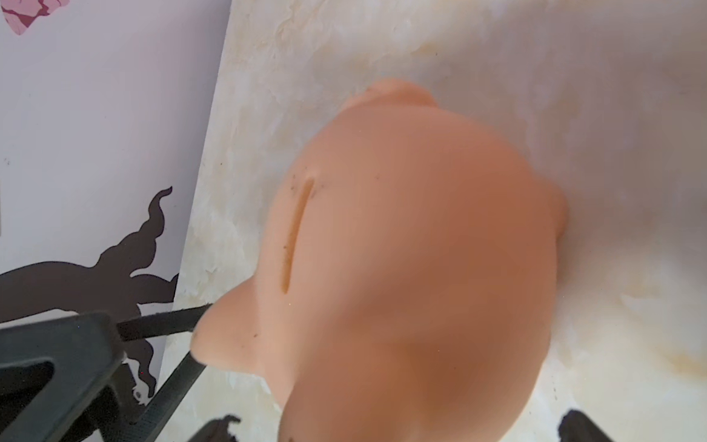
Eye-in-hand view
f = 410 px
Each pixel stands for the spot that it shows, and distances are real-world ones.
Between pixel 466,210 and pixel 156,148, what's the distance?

0.487m

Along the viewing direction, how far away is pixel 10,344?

0.126m

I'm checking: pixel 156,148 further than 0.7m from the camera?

no

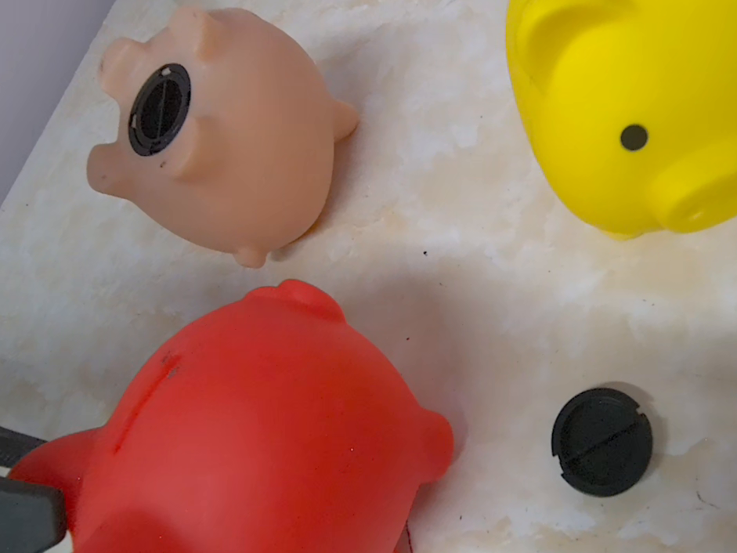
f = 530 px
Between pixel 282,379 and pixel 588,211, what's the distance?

0.114m

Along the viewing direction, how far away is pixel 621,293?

0.204m

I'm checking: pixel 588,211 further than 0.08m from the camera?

yes

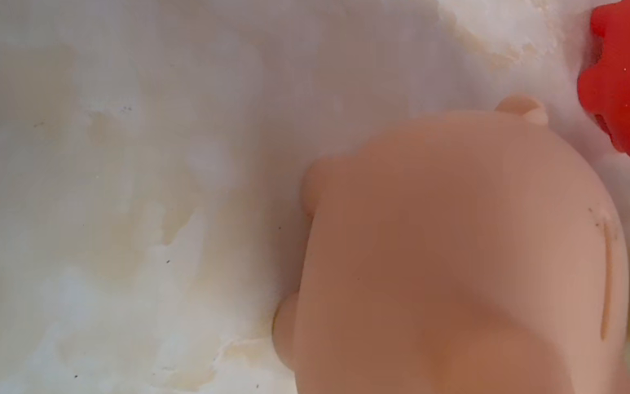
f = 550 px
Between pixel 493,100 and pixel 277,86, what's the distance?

0.124m

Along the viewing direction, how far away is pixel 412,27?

0.236m

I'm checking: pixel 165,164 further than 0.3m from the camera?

no

